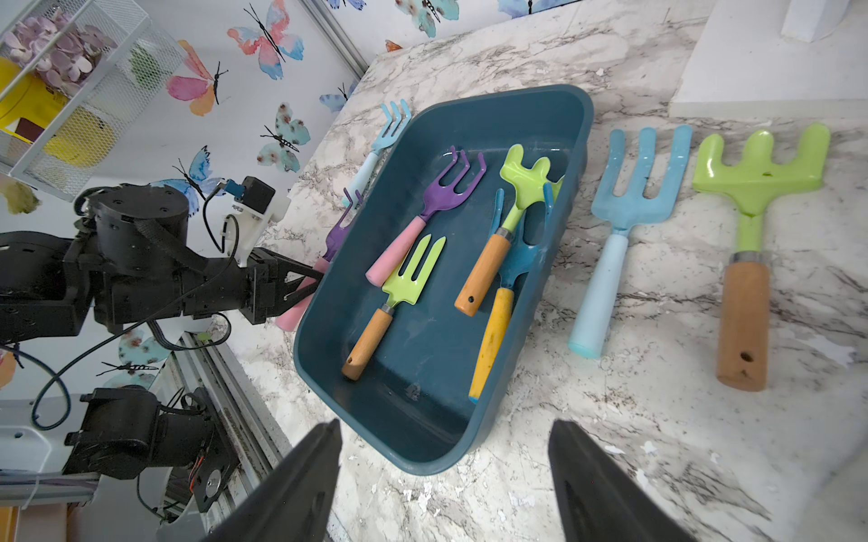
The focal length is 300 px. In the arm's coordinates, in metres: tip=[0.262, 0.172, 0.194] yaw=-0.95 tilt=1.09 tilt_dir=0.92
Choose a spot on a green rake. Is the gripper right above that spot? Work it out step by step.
Green rake: at (520, 183)
Where the gripper would land: (556, 459)
Gap right in the picture ≈ 0.016 m (measured in the arm's xy plane; from this camera angle, the point appears left of the landing spot)
Gap up in the picture ≈ 0.230 m
Picture right, in the arm's axes = (cos(yaw), sin(yaw)) = (cos(-0.95), sin(-0.95)) = (0.582, -0.813)
Picture up, in the arm's axes = (-sin(yaw), cos(yaw)) = (0.813, 0.582)
Move = gap right × picture right + gap up × picture up = 0.016 × (0.582, -0.813) + 0.230 × (0.813, 0.582) = (0.196, 0.121) m
Target = tip + move = (0.262, 0.172) + (0.196, 0.121) = (0.458, 0.293) m
Length of the move = √(0.196² + 0.121²) = 0.230 m
Lined up (within 0.02 m)? 0.230 ≥ 0.02, so no
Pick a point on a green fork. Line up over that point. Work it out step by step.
Green fork: at (412, 277)
Where the gripper would land: (556, 459)
Gap right in the picture ≈ -0.132 m
Gap up in the picture ≈ 0.179 m
Picture right, in the arm's axes = (cos(yaw), sin(yaw)) = (cos(-0.95), sin(-0.95)) = (0.582, -0.813)
Picture up, in the arm's axes = (-sin(yaw), cos(yaw)) = (0.813, 0.582)
Move = gap right × picture right + gap up × picture up = -0.132 × (0.582, -0.813) + 0.179 × (0.813, 0.582) = (0.069, 0.211) m
Target = tip + move = (0.262, 0.172) + (0.069, 0.211) = (0.331, 0.383) m
Length of the move = √(0.069² + 0.211²) = 0.222 m
Lined up to begin with (within 0.02 m)? 0.222 ≥ 0.02, so no
